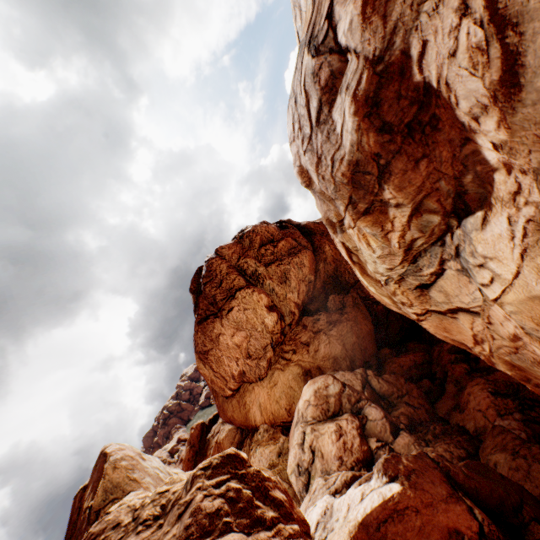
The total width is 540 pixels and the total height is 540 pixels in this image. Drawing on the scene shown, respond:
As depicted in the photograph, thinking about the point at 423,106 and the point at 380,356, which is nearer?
the point at 423,106

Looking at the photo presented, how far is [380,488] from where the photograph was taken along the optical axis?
39.9 feet

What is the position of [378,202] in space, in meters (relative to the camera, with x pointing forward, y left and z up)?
(11.84, -4.75, 2.98)

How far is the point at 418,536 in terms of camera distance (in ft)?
35.6

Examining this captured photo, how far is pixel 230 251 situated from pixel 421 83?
2689 centimetres

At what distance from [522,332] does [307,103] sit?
11.7 m

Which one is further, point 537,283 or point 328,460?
point 328,460

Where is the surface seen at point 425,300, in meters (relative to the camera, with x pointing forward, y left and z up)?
(11.98, -6.91, -1.37)

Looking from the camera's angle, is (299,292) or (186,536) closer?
(186,536)

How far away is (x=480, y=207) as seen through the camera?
798cm

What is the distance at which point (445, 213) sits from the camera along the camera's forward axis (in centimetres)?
917

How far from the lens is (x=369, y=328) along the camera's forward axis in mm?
36656

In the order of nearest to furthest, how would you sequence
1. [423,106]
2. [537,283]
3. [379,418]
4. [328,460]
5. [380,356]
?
[537,283], [423,106], [328,460], [379,418], [380,356]

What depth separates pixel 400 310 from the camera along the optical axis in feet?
55.3

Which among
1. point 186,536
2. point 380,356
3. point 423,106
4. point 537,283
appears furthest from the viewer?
point 380,356

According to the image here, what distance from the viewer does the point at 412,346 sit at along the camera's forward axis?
121 feet

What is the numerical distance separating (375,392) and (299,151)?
82.0 feet

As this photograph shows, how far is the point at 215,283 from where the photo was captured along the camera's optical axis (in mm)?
32594

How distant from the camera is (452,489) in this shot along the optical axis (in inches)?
464

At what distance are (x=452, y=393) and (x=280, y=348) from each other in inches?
747

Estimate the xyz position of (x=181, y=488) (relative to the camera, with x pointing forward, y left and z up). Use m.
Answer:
(15.25, 4.98, -12.37)

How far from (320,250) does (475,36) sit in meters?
28.5

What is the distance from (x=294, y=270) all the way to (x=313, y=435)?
53.9 feet
